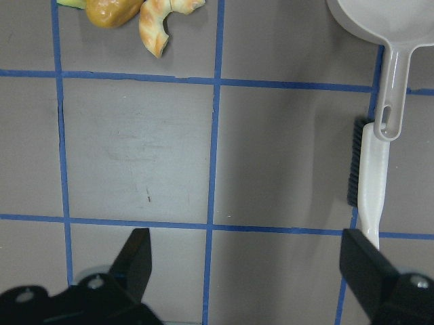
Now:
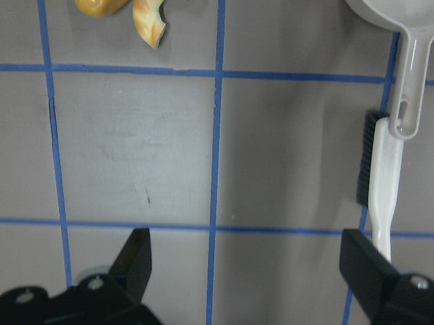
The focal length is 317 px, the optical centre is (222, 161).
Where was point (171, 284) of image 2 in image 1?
[170, 282]
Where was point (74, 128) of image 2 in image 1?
[81, 130]
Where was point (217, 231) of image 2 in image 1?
[214, 230]
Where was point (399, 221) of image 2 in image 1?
[388, 221]
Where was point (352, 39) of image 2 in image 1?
[340, 51]
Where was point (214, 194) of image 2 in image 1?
[212, 195]
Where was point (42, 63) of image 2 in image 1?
[53, 70]
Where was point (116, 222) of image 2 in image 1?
[118, 220]
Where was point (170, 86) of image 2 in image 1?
[172, 92]
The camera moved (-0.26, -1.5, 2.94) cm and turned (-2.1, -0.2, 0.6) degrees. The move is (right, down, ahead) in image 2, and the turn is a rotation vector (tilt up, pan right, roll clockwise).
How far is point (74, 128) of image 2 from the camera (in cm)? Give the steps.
Same point in image 1: (81, 130)
Lens distortion: small
Corrected for the turn = (81, 130) rotated by (2.1, 0.2, -0.6) degrees = (81, 120)
Shift in y = 120 - 128 = -8 px, too small to triangulate
Estimated depth ≈ 46.7 cm
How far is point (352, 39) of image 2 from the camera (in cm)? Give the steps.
Same point in image 1: (340, 51)
Lens distortion: small
Corrected for the turn = (340, 51) rotated by (2.1, 0.2, -0.6) degrees = (342, 36)
Shift in x = 342 - 352 = -10 px
Pixels from centre = 342 - 222 = 120 px
Depth = (focal length × move right - pixels from centre × move ahead) / shift = (317 × (-0.26) - 120 × 2.94) / (-10) = (-82.42 - 352.8) / (-10) = -435.22 / (-10) = 43.5 cm
